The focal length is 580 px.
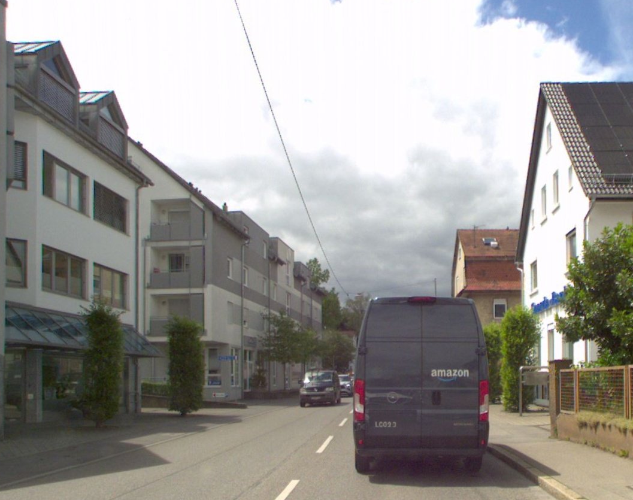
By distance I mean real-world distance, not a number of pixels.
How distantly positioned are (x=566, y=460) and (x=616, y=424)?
3.55 ft

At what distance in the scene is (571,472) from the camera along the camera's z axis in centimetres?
742

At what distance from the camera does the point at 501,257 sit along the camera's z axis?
46100mm

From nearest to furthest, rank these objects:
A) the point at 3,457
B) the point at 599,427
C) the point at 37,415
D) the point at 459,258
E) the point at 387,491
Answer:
the point at 387,491 → the point at 599,427 → the point at 3,457 → the point at 37,415 → the point at 459,258

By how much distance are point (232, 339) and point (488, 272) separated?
2101cm

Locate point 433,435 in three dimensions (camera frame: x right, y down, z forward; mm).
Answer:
(1674, 2583, 7844)

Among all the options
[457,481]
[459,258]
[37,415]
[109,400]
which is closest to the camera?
[457,481]

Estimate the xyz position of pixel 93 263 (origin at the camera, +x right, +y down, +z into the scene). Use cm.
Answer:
(-868, 73, 2466)

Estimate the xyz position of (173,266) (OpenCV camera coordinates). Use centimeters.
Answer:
(-879, 123, 3855)

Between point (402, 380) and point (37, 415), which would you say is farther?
point (37, 415)

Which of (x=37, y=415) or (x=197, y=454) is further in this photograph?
(x=37, y=415)

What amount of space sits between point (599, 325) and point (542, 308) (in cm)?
1310

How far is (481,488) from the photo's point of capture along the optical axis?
7208mm

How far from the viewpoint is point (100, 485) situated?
8.45 metres

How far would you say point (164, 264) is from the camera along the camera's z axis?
3857 centimetres

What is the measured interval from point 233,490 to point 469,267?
40.9 meters

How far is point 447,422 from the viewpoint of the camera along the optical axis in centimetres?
786

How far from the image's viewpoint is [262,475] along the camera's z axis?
8659 millimetres

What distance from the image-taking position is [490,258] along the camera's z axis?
46241mm

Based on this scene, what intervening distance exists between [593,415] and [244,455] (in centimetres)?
665

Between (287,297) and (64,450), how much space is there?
40.9 meters

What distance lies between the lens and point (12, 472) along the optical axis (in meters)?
10.0

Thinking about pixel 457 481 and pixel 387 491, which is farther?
pixel 457 481
